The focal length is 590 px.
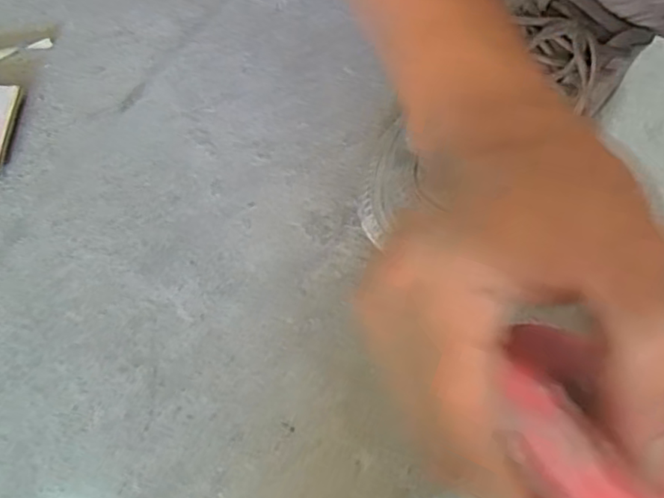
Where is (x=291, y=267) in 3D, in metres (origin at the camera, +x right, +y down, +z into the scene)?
(-0.028, 0.012, 0.404)

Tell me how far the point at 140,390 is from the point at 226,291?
81mm

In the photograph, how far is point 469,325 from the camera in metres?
0.157

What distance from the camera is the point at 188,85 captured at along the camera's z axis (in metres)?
0.430

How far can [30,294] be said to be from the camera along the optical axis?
37.7cm

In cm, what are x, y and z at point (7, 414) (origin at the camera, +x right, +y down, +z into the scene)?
(-20.0, 10.2, 35.8)

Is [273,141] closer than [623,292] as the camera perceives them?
No

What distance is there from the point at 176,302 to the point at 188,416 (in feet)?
0.233

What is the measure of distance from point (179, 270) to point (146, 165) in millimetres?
80

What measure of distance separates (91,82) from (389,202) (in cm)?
24.2

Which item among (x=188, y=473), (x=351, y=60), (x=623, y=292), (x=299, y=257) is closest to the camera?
(x=623, y=292)

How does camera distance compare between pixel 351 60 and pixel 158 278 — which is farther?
pixel 351 60

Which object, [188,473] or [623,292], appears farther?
[188,473]

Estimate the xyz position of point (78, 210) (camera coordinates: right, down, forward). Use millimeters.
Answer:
(-178, -27, 397)

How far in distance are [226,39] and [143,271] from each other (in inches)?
7.49

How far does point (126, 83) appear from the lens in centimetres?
42.3

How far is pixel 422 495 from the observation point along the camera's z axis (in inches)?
14.93

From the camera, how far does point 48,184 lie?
39.7 cm

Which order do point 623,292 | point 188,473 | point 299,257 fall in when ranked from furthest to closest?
1. point 299,257
2. point 188,473
3. point 623,292

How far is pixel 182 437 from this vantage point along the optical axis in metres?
0.369

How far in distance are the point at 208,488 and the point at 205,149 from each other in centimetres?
22.1

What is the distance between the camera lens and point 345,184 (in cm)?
42.4

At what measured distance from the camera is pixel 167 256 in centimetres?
39.6
